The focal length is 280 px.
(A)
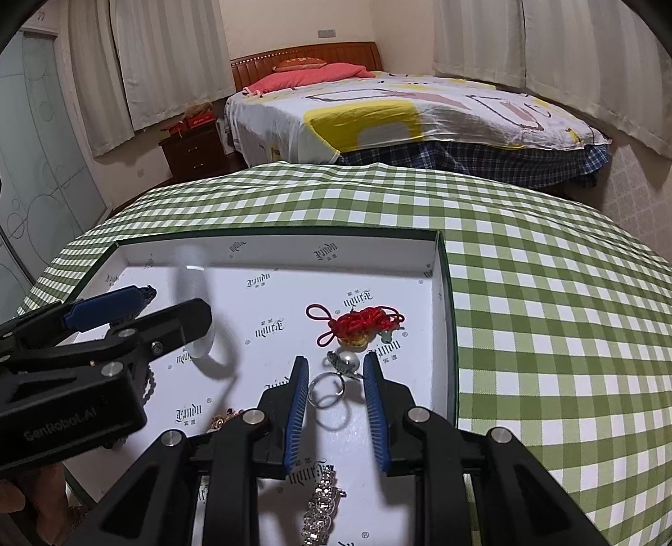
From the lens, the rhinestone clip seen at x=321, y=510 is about 8.0 cm away.
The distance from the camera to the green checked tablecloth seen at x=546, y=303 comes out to 15.3 cm.
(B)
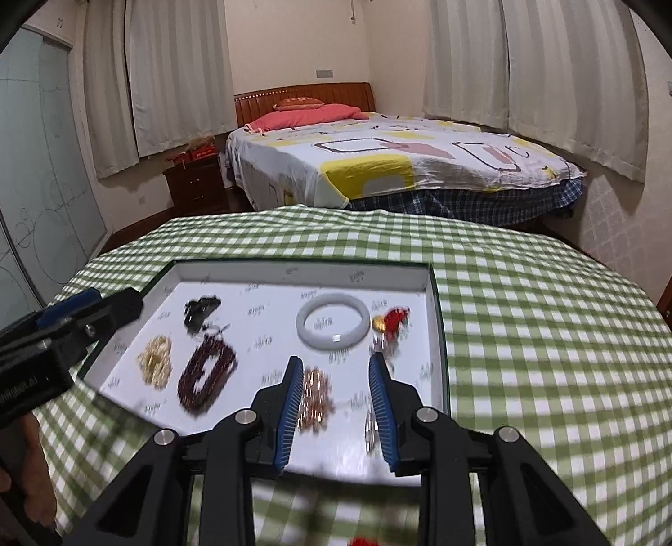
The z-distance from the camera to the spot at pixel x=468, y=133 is 120.0 cm.
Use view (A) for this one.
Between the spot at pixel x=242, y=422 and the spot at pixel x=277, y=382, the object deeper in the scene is the spot at pixel x=277, y=382.
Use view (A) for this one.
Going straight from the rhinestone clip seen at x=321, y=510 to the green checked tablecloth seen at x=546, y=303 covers 18.7 cm.
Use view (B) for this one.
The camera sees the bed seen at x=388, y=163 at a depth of 56.5 cm.
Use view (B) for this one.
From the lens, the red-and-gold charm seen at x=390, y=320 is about 23.9 cm away.
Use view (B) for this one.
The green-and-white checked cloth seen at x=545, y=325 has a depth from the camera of 22.6 cm.
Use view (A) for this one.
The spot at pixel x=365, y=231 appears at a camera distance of 17.7 cm.
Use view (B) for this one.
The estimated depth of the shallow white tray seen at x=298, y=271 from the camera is 30.5 cm.
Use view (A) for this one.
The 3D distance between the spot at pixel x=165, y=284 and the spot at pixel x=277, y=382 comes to 15.5 cm.
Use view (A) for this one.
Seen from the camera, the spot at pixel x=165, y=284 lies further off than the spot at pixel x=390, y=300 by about 4.6 cm.
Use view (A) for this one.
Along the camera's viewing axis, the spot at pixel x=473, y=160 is 54.3 cm out.
